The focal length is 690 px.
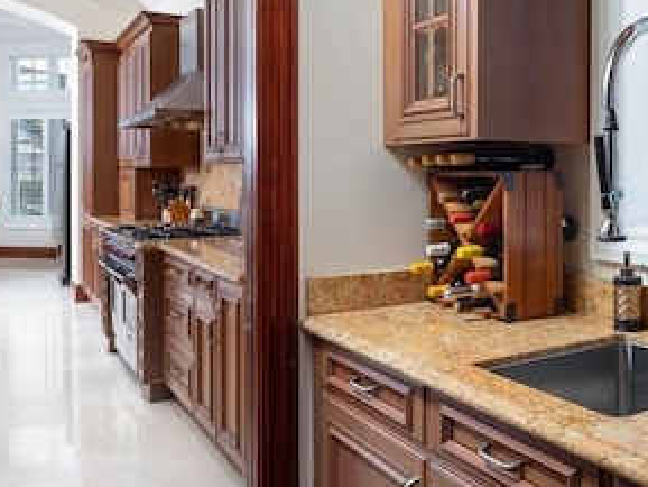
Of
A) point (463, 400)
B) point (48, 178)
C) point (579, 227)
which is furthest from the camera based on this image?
point (48, 178)

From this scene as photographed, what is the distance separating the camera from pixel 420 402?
1.47m

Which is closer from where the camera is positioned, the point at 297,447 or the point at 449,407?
the point at 449,407

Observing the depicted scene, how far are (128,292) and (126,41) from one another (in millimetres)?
3118

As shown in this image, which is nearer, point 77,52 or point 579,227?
point 579,227

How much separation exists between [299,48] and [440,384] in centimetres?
106

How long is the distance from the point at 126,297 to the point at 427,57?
3.33 meters

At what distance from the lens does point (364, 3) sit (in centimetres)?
202

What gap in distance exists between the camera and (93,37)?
7.40 m

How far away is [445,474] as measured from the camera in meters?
1.38

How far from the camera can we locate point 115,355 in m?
5.47

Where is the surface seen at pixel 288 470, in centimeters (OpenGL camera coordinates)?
(-8, -62, -198)

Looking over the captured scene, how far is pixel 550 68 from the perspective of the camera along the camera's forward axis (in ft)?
5.69

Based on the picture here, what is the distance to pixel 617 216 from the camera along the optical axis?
1.43 m

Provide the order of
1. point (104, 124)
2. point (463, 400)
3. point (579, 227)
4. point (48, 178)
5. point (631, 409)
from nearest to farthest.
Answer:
point (463, 400)
point (631, 409)
point (579, 227)
point (104, 124)
point (48, 178)

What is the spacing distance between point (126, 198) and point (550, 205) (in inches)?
228

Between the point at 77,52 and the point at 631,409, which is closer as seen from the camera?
the point at 631,409

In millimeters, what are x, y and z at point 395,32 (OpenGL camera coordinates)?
(214, 613, -1987)

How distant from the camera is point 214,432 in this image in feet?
11.1

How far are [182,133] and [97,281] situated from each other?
1.58 m

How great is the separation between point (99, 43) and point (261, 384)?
6071 millimetres

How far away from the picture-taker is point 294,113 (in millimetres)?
1943

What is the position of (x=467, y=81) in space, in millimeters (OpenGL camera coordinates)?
(360, 403, -1673)
